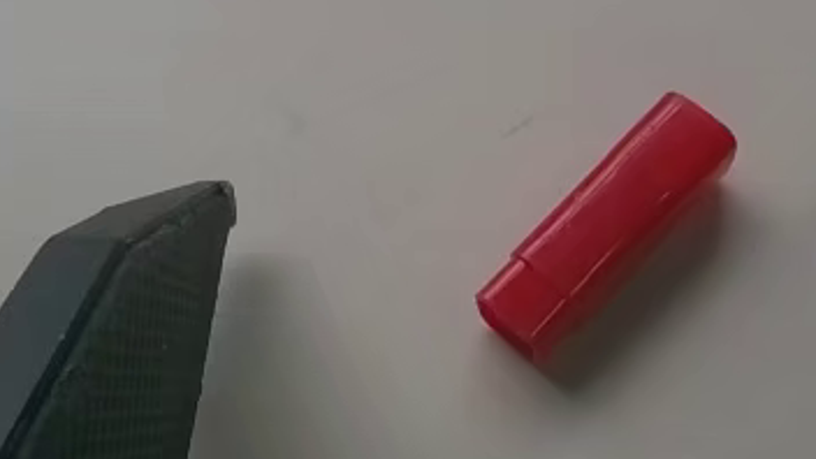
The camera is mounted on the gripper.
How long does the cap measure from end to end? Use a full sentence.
Tip to tip, the cap measures about 3.4 centimetres.
